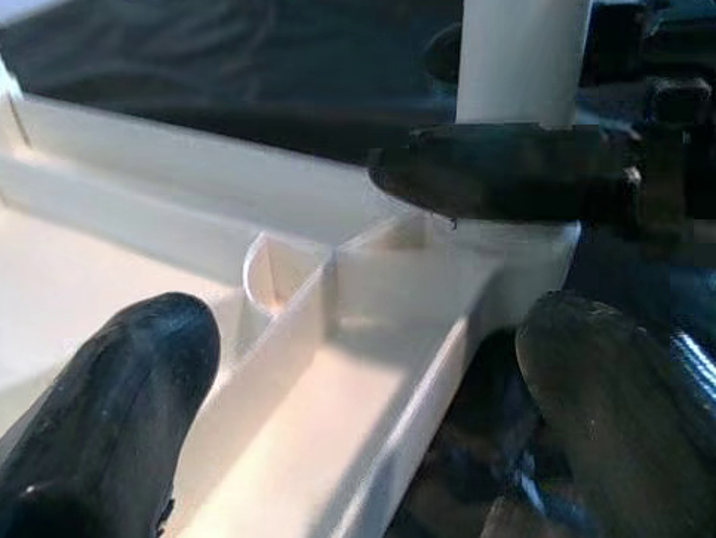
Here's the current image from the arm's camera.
Q1. Which is closer to the camera if you compare the spot at 498,160 and the spot at 148,79?
[1] the spot at 498,160 [2] the spot at 148,79
A1. 1

Q2. Which is closer to the camera if you compare the spot at 492,46 and the spot at 286,184?
[1] the spot at 286,184 [2] the spot at 492,46
A2. 2

Q3. Which is closer to the camera if you compare the spot at 368,329 and the spot at 101,8?
[1] the spot at 101,8 [2] the spot at 368,329
A3. 2

Q4. Estimate the distance between the camera and the spot at 531,325.
[1] 7.0 in [2] 4.0 in [3] 2.3 in
A4. 2

Q5. Find the distance between the spot at 148,79 and the spot at 531,325.
[1] 24.3 in [2] 9.1 in [3] 14.9 in [4] 5.6 in
A5. 3

